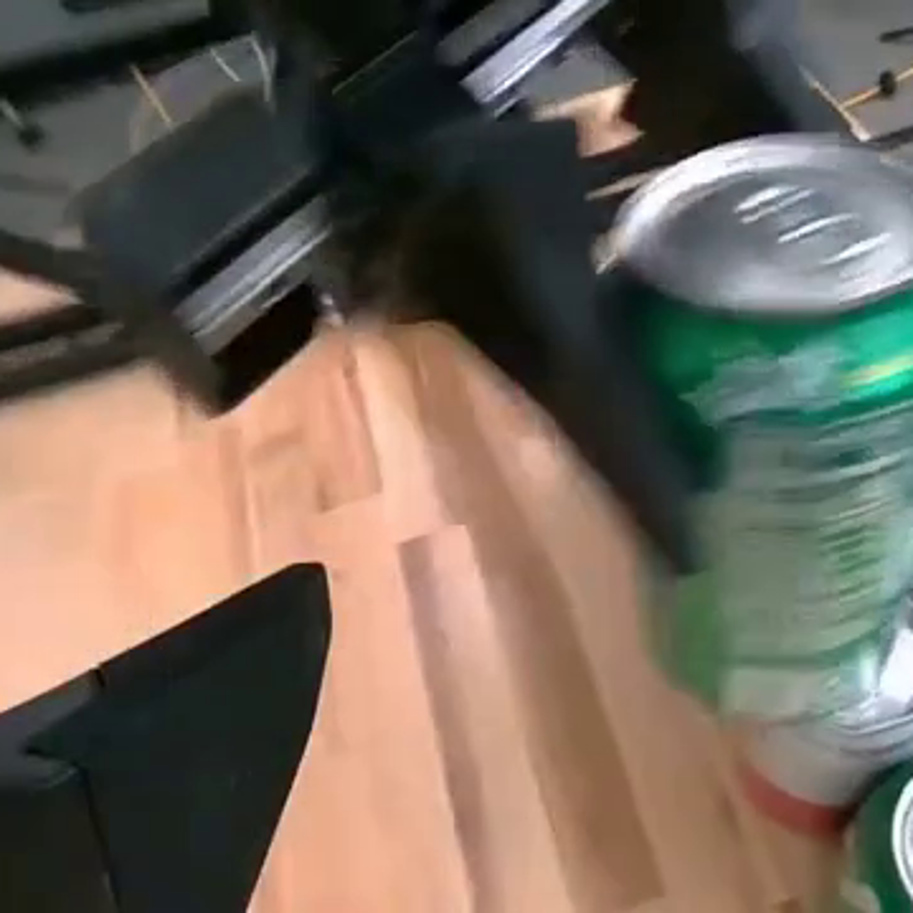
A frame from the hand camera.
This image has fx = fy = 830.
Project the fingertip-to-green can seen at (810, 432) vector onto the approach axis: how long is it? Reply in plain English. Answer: The gripper's remaining advance to be level with the green can seen at (810, 432) is 31 mm.
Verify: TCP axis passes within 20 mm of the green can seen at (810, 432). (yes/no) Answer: no
